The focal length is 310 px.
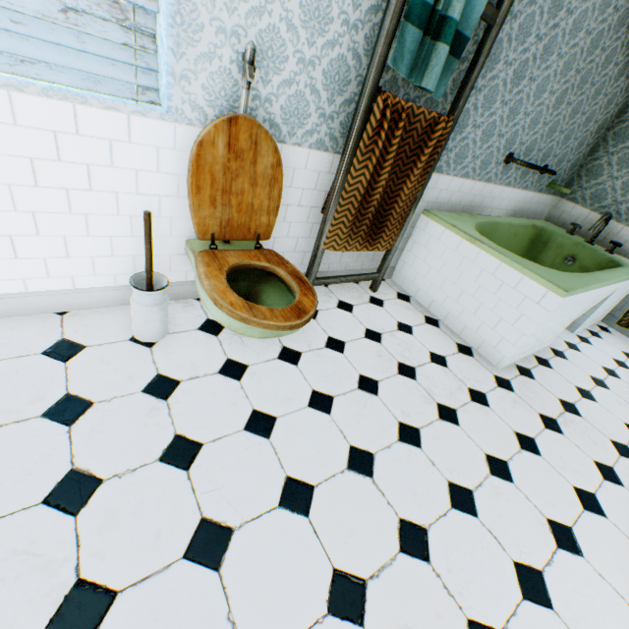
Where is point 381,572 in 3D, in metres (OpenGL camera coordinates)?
(0.28, -1.09, -1.33)

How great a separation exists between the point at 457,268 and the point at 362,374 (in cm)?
152

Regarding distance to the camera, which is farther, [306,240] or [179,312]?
[306,240]

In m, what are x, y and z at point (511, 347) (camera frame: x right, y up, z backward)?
(1.68, -0.28, -2.68)

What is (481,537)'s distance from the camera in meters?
1.57

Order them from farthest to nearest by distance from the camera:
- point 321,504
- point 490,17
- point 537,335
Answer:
point 537,335 > point 490,17 > point 321,504

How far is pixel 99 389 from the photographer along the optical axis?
1621mm

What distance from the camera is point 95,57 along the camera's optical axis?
4.58ft

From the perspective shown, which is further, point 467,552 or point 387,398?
point 387,398

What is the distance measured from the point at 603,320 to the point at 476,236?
312 centimetres

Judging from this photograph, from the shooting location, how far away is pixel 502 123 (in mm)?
3002

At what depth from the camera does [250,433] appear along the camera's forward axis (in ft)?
5.44

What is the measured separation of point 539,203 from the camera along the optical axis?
4477 mm

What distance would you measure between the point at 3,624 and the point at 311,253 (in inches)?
98.5

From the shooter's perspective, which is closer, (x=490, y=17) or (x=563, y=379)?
(x=490, y=17)

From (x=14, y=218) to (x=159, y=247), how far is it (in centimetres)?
68

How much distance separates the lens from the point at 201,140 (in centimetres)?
165

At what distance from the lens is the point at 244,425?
169 centimetres

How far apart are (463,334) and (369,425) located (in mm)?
1629

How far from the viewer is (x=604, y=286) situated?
2.99 metres

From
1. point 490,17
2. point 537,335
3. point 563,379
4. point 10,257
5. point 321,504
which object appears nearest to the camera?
point 321,504

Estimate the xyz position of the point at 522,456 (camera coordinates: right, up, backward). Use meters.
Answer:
(1.36, -0.93, -2.06)

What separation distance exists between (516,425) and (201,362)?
2.25 meters
